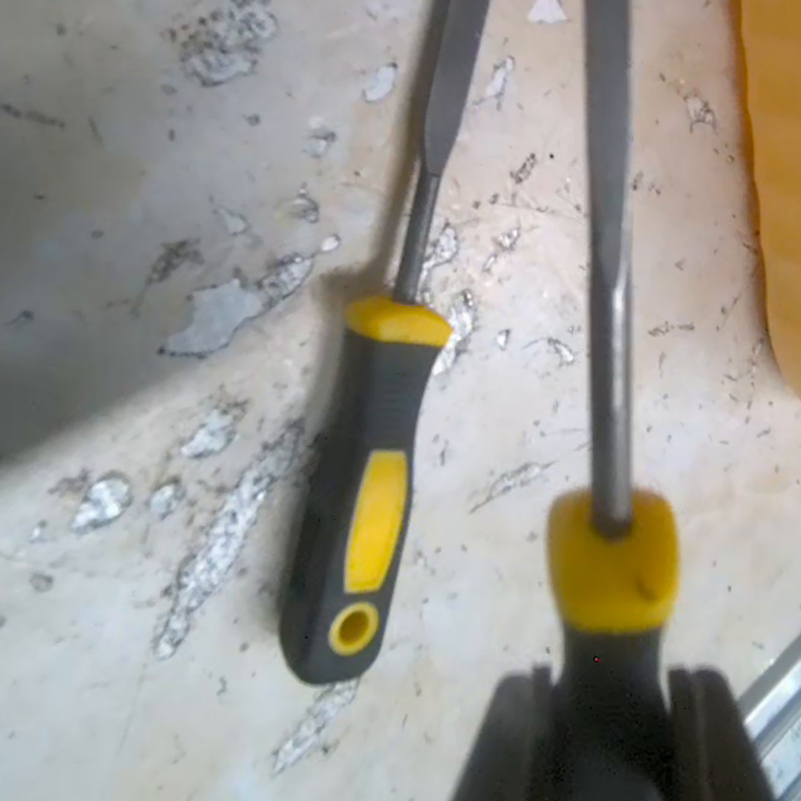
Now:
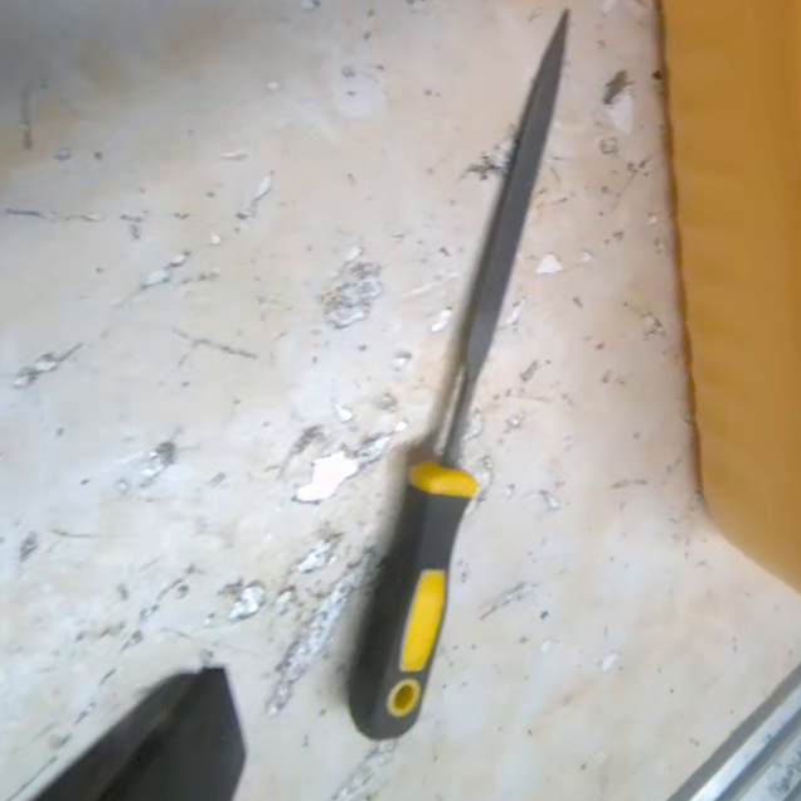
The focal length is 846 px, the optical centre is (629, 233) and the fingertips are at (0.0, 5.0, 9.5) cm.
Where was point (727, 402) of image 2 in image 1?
out of view
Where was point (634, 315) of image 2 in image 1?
[673, 95]
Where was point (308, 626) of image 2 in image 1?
[208, 532]
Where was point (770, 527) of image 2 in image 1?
out of view
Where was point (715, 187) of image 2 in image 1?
out of view
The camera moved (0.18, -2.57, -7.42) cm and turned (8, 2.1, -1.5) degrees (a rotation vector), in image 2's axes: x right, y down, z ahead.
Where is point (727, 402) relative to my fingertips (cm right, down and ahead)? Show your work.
In image 1: out of view, so can't triangulate
Depth ≈ 25.4 cm
Right of the camera ≈ 2.9 cm
Down from the camera ≈ 4.8 cm
From the fingertips = (right, down, depth) − fingertips = (2.9, 4.8, 25.4) − (0.0, 5.0, 9.5) = (2.9, -0.2, 15.9) cm
Between the fingers? no
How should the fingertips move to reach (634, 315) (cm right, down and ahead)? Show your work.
In image 1: (673, 95)
Lens distortion: small, but non-square pixels can throw off triangulation
Depth ≈ 25.8 cm
Right of the camera ≈ 0.1 cm
Down from the camera ≈ 2.3 cm
From the fingertips = (right, down, depth) − fingertips = (0.1, 2.3, 25.8) − (0.0, 5.0, 9.5) = (0.1, -2.7, 16.3) cm
Between the fingers? no
